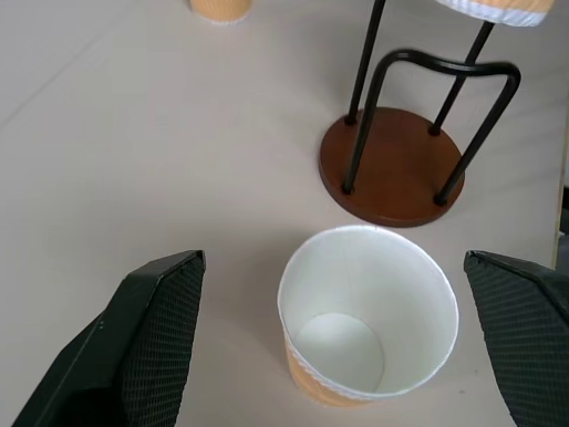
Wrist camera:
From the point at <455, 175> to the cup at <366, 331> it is 11 centimeters.
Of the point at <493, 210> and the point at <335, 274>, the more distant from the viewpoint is the point at <493, 210>.
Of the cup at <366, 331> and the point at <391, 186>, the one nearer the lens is the cup at <366, 331>.
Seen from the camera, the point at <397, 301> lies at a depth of 22 centimeters.
